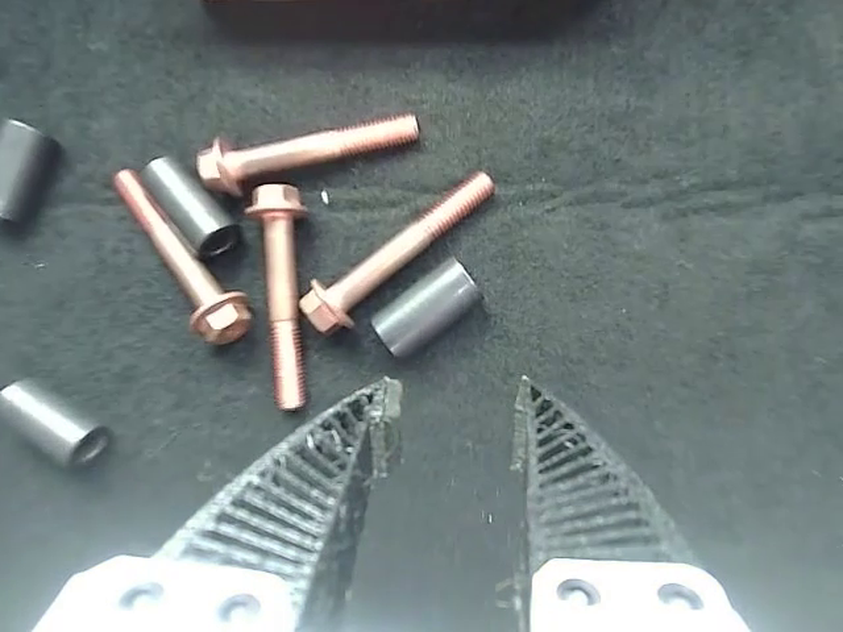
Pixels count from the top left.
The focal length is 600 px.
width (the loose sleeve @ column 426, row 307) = 1.8 centimeters
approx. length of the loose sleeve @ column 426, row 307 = 3.6 centimeters
